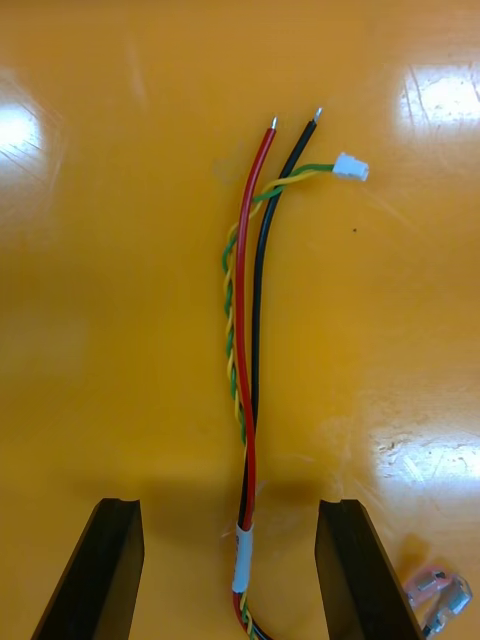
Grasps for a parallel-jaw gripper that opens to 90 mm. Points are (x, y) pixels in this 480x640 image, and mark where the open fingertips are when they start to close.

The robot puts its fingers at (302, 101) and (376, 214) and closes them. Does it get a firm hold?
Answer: Yes

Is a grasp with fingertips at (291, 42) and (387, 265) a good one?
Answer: Yes

